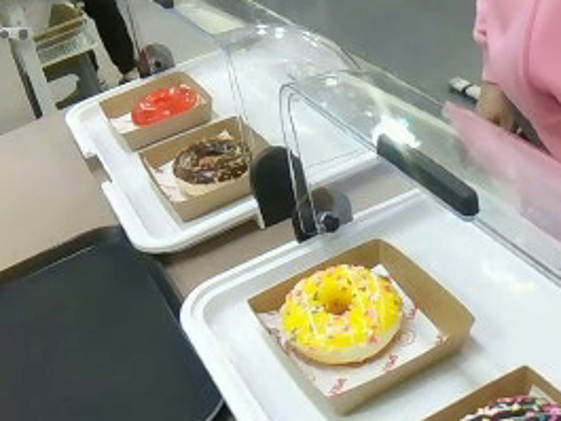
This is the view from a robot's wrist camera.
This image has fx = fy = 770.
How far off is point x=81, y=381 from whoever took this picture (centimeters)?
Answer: 67.7 cm
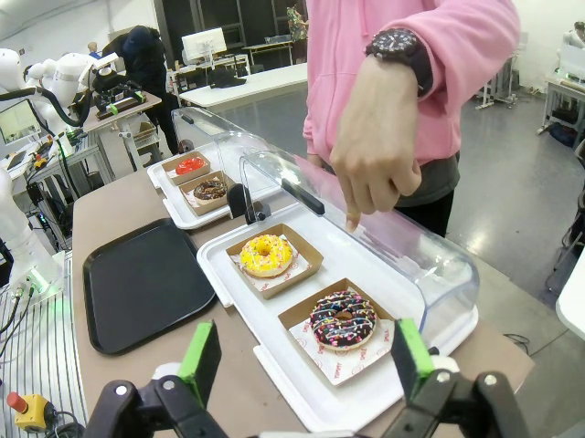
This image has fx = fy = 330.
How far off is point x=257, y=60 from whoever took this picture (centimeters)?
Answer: 501.7 cm
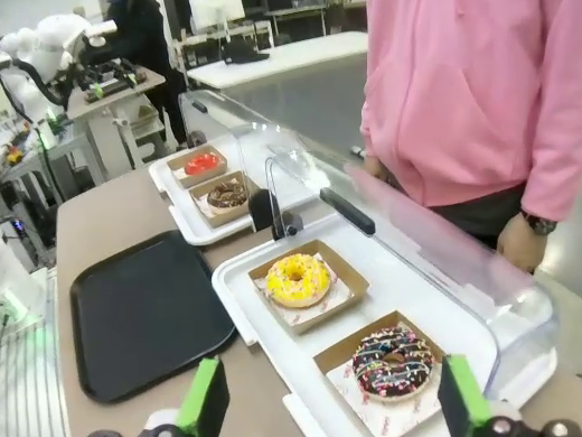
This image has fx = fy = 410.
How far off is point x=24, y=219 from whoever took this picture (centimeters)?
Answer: 183.7 cm
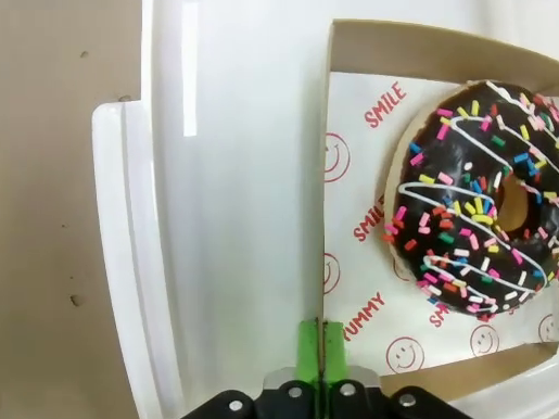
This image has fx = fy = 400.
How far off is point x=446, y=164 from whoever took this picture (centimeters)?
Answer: 12.9 cm
